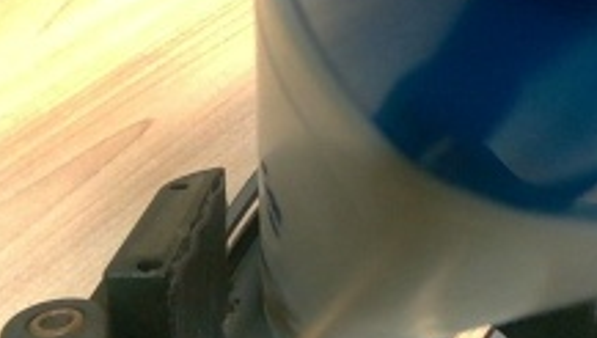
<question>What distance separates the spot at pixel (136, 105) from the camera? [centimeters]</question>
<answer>18.7 centimeters</answer>
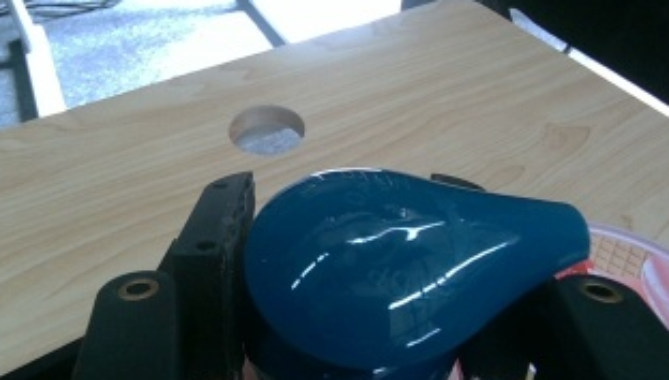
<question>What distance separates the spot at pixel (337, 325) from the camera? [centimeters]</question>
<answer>6.9 centimeters</answer>
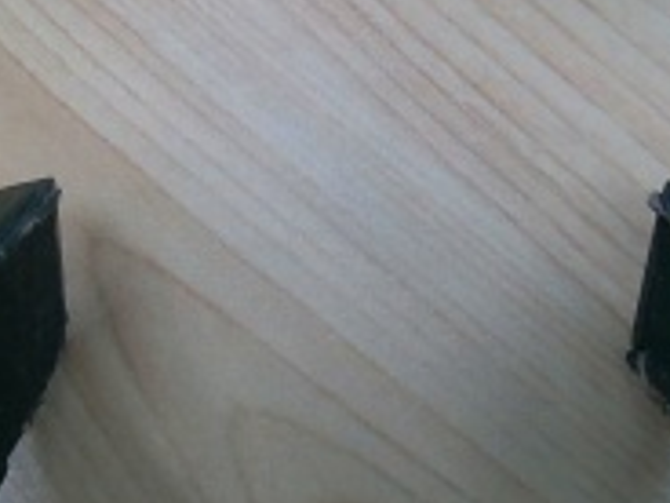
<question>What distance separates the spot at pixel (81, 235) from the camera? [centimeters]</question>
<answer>10.8 centimeters</answer>
